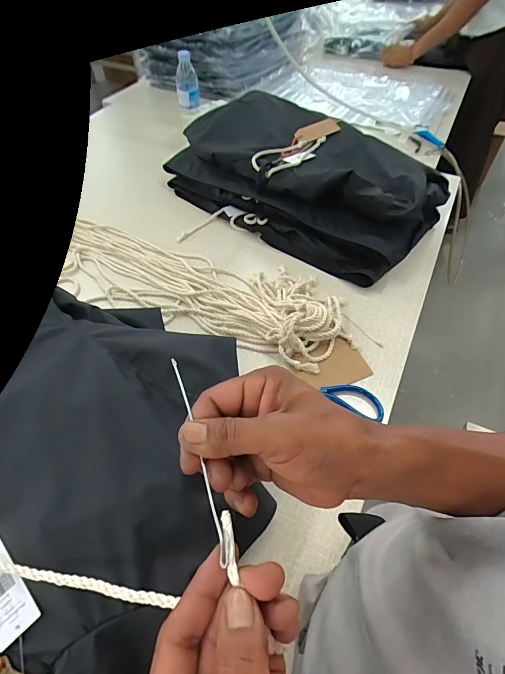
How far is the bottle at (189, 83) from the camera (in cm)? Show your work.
Edges: (182, 50), (190, 110)
Actual size ≈ 18.0 cm
Size in the image = √((190 − 182)² + (110 − 50)²) = 61 px
Focal length ≈ 370 px
Depth = focal length × actual size / size in the image = 370 × 18.0 / 61 = 109.2 cm
